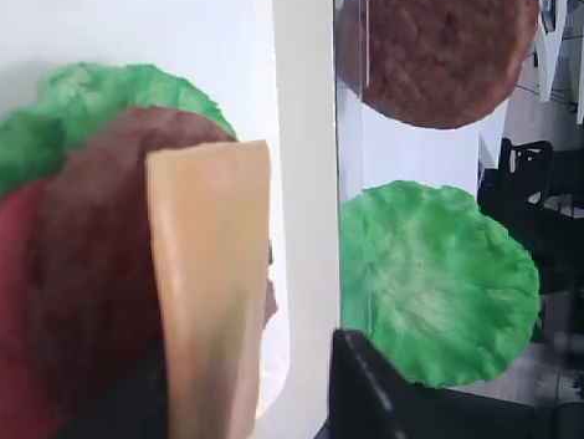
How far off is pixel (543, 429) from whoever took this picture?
Approx. 47.5 cm.
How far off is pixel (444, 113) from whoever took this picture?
Approx. 28.7 cm.
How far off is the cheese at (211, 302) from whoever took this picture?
Approx. 11.7 cm.
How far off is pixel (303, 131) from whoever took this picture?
Approx. 26.6 cm.
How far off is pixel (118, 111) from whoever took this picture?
Approx. 14.5 cm.
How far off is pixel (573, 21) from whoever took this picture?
Approx. 213.7 cm.
